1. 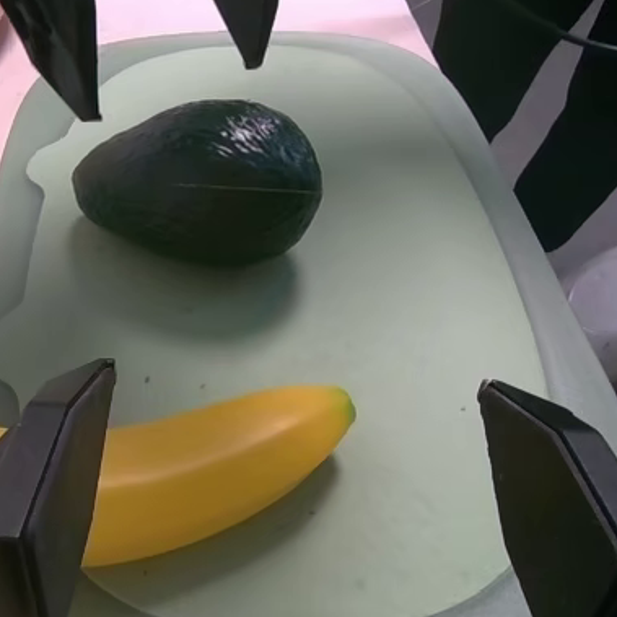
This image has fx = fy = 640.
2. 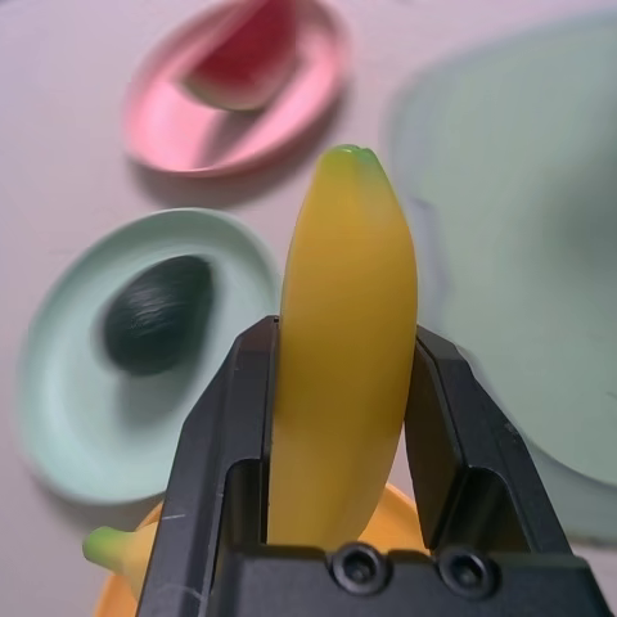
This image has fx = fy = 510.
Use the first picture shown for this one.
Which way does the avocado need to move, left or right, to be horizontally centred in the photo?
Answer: Right
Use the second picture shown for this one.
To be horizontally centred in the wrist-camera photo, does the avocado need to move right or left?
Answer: Right
